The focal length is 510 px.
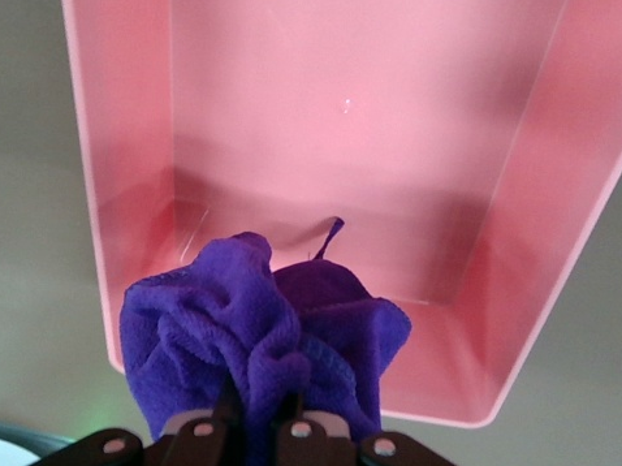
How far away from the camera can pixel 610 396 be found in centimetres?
44.5

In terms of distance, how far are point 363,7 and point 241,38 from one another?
2.88 inches

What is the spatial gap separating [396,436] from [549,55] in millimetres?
256

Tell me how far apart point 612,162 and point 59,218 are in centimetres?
36.3

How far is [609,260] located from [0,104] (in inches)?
17.33

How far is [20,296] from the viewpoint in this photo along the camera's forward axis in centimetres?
43.2

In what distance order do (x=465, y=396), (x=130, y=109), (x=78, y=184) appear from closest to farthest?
(x=130, y=109)
(x=465, y=396)
(x=78, y=184)

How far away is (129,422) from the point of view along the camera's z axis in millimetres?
523

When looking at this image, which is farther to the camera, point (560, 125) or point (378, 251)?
point (378, 251)

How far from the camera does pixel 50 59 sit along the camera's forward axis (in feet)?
1.018

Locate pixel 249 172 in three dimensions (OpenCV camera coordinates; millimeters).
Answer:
(-42, -42, 342)

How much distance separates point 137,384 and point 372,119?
221 millimetres

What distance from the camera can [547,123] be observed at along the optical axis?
11.14 inches

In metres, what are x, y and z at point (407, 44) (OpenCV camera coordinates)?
(0.056, -0.109, 0.288)

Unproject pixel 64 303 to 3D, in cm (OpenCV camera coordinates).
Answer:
(-21.3, 6.1, 43.3)

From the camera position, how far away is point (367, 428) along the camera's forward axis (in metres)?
0.141

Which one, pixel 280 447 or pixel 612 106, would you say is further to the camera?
pixel 612 106

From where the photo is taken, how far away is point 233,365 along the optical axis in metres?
0.134

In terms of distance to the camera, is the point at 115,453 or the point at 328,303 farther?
the point at 328,303

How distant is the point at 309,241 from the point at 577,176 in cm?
18.5

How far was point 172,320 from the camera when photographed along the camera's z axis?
14.6cm

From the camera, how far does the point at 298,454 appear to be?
110 mm

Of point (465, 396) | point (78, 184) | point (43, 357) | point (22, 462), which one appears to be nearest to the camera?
point (465, 396)
